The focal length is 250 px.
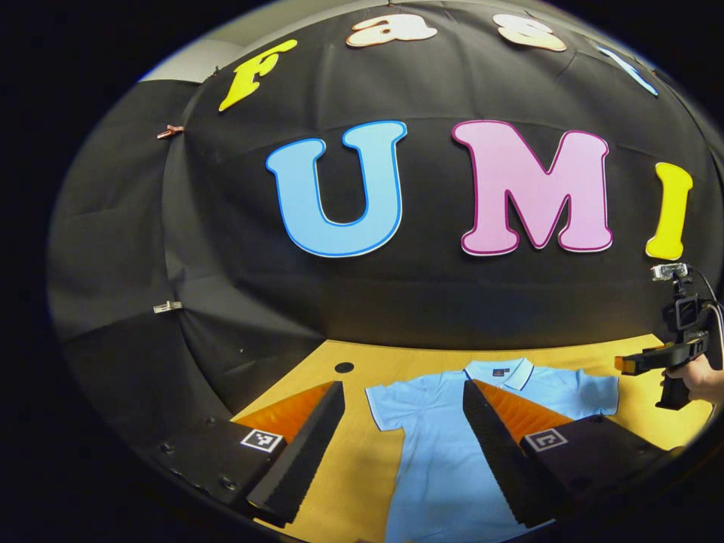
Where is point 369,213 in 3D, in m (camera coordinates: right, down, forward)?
(0.013, -0.132, 0.477)

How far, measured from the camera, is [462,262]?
0.453 m

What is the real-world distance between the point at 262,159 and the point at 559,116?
689 mm

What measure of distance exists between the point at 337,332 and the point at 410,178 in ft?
1.652

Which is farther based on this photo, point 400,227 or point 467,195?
point 400,227

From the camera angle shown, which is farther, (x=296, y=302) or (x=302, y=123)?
(x=296, y=302)

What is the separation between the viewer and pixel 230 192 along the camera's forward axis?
0.591m

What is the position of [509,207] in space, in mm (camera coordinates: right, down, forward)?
(267, -141, 379)

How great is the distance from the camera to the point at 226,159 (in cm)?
55.9

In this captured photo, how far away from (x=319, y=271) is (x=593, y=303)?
0.669 metres

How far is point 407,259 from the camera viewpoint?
49.1cm

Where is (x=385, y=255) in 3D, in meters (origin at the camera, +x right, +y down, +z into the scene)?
(0.048, -0.038, 0.504)

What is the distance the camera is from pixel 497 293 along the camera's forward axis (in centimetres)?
45.4

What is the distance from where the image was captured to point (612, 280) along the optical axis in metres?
0.331

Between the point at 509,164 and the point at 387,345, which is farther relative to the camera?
the point at 387,345

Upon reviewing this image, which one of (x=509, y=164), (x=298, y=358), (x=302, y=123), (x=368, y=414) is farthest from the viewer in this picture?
(x=298, y=358)

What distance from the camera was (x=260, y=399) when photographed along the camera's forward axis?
1.544 ft

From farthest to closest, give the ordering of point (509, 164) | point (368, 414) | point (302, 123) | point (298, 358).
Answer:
point (298, 358) → point (302, 123) → point (368, 414) → point (509, 164)

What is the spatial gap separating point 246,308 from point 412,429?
23.47 inches

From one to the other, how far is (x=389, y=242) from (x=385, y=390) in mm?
364

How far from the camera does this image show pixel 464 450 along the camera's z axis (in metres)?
0.264

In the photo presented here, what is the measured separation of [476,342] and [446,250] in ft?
0.949

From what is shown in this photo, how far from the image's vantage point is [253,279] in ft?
2.183
